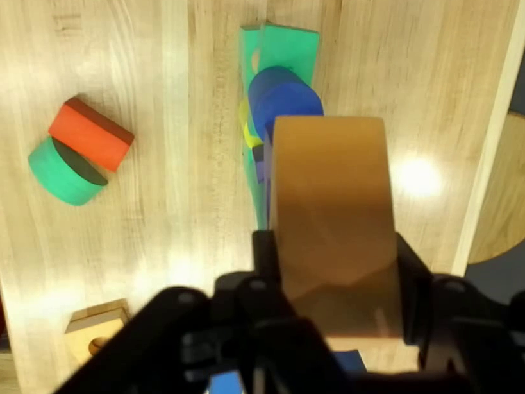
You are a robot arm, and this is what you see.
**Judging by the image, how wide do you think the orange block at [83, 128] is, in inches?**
2 in

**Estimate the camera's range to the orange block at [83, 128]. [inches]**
19 in

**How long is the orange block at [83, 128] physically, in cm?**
7 cm

